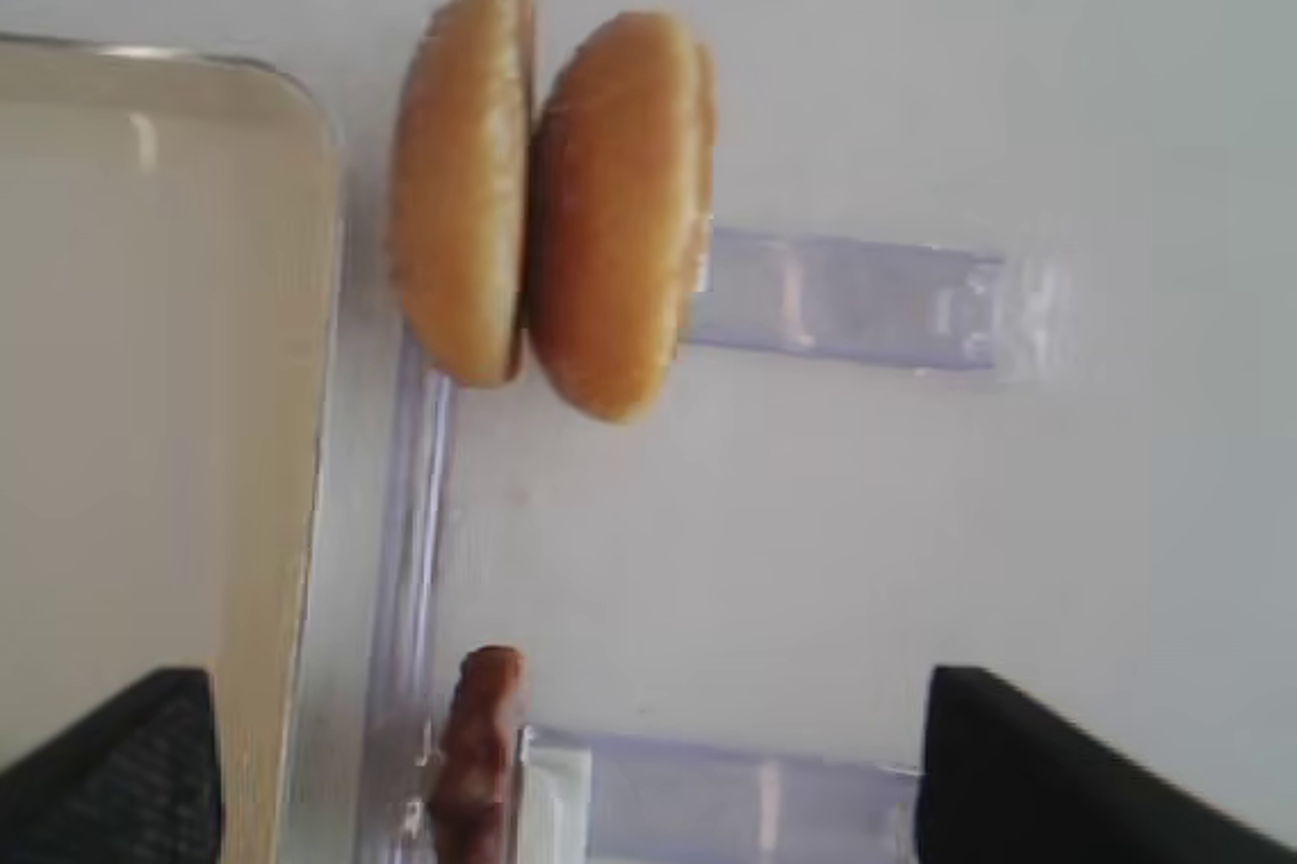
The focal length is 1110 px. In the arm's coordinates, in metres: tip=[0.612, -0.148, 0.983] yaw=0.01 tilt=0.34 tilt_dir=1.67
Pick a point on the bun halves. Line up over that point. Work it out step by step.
Bun halves: at (543, 206)
Going straight down, the gripper lands at: (588, 571)
Offset right in the picture ~ -0.009 m
Offset up in the picture ~ 0.085 m
Picture right, in the arm's axes = (cos(yaw), sin(yaw)) = (cos(0.01), sin(0.01)) = (1.000, 0.010)
Picture up, in the arm's axes = (-sin(yaw), cos(yaw)) = (-0.010, 1.000)
Move = offset right * picture right + offset up * picture up = -0.009 * (1.000, 0.010) + 0.085 * (-0.010, 1.000) = (-0.010, 0.085) m
New position = tip + move = (0.612, -0.148) + (-0.010, 0.085) = (0.602, -0.063) m
Distance to move = sqrt((-0.010)**2 + 0.085**2) = 0.086 m
Lined up already (within 0.02 m)? 0.086 >= 0.02, so no
